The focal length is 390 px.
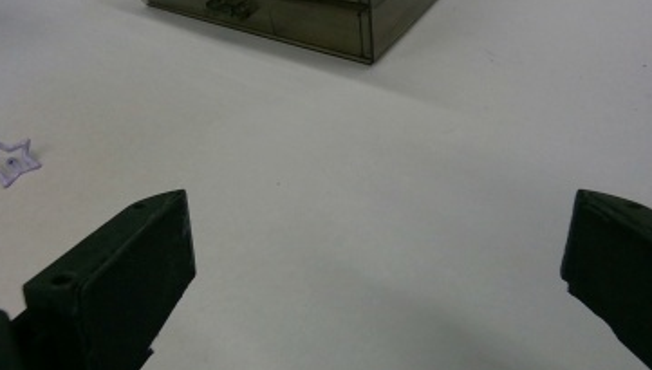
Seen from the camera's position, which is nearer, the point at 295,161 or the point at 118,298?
the point at 118,298

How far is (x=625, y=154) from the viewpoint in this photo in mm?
170

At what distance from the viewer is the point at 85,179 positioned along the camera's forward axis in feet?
0.687

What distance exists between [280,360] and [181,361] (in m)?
0.036

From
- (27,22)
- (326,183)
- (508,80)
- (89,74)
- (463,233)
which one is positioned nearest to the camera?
(463,233)

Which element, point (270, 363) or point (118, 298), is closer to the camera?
point (118, 298)

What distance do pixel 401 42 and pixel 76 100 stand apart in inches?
8.52

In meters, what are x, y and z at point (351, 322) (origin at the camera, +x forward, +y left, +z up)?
(0.140, -0.009, -0.049)

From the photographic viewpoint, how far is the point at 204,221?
18.0 centimetres

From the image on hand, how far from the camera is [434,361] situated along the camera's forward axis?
0.128 metres

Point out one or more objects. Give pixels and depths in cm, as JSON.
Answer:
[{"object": "star", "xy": [8, 159], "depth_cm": 23.1}]

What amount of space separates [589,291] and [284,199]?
0.413 feet

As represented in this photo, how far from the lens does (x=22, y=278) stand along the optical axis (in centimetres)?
17.4

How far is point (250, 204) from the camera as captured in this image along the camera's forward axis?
0.598 ft

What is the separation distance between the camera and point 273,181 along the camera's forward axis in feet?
0.622

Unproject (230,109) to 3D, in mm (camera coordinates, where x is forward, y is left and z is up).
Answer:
(231, 56, 45)

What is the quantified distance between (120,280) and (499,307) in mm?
120

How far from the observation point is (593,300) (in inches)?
3.19
